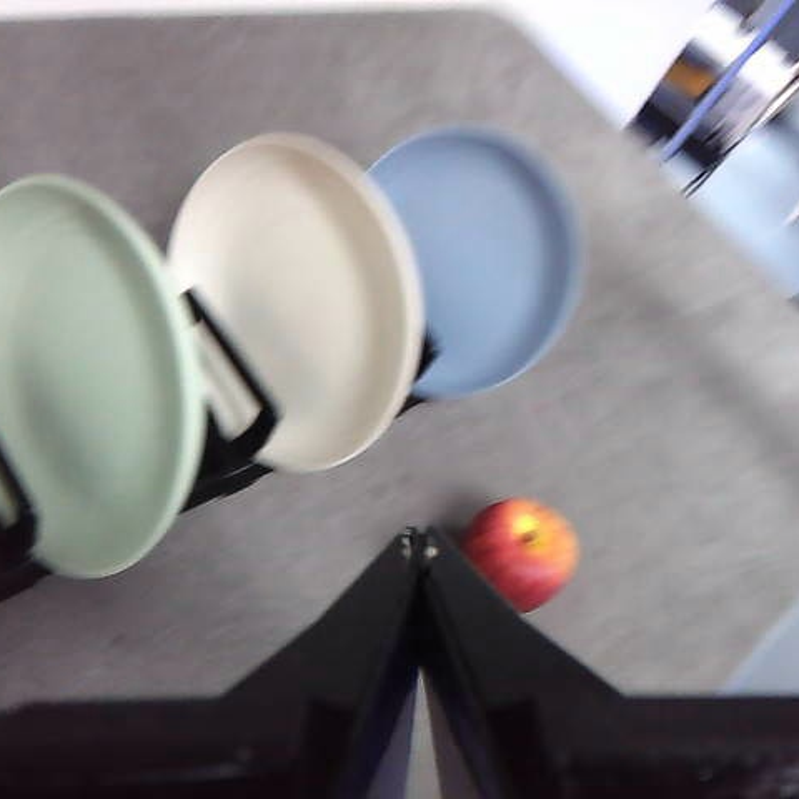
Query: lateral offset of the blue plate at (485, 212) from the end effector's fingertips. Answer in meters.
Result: 0.047 m to the right
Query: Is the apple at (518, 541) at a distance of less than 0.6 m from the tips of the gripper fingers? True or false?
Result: true
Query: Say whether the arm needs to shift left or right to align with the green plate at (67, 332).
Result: left
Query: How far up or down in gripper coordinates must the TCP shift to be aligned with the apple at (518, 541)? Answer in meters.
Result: 0.179 m down
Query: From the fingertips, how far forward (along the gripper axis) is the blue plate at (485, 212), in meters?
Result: 0.434 m
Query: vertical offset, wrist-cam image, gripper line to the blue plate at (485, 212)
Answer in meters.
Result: 0.009 m up
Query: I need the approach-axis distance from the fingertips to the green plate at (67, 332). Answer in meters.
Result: 0.271 m
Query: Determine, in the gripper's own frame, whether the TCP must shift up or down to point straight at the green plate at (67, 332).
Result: down
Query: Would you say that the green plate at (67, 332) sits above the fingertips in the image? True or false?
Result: true
